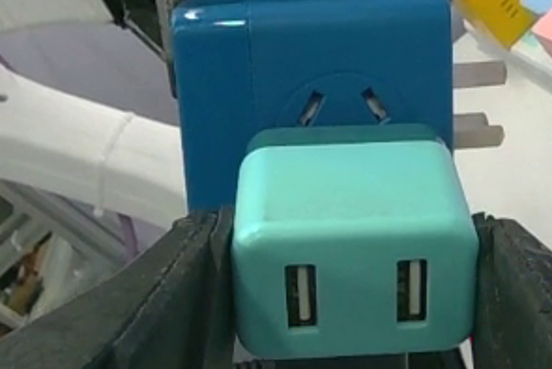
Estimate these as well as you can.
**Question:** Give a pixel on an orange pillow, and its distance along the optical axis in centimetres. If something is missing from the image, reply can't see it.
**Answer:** can't see it

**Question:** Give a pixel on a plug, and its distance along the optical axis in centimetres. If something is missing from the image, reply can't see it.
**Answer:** x=354, y=244, 12.7 centimeters

